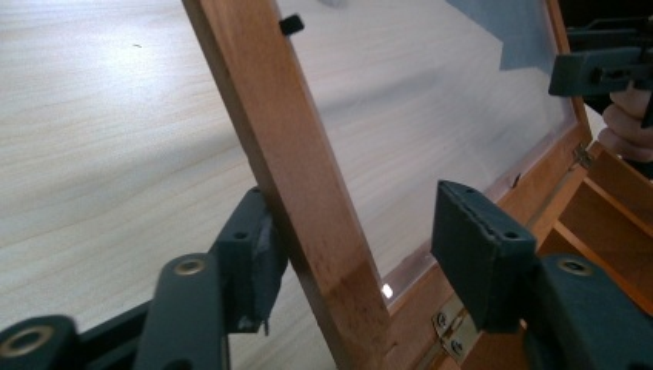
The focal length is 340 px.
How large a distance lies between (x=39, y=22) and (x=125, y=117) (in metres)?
0.090

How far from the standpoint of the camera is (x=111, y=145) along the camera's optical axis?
16.3cm

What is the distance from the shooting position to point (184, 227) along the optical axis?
151 mm

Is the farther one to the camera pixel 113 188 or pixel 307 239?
pixel 113 188

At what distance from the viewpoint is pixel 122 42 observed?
0.690ft

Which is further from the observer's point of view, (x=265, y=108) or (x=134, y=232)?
(x=134, y=232)

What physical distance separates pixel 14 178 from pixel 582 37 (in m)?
0.341

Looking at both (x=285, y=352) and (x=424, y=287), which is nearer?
(x=424, y=287)

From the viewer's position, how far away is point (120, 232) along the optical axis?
0.140 m

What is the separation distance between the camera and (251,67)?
0.238 feet

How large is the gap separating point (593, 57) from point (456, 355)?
0.185 metres

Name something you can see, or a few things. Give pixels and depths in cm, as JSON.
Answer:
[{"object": "hinges", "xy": [452, 332], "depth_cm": 9.2}]

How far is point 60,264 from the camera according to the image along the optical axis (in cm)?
12.5

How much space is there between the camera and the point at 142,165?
0.162m

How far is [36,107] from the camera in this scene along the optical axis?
16.2 centimetres

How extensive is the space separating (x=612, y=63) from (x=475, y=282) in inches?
7.38

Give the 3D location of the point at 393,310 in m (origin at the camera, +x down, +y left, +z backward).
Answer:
(0.034, -0.018, -0.090)

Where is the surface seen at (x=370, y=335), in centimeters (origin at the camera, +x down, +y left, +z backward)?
(3.8, -1.1, -8.4)
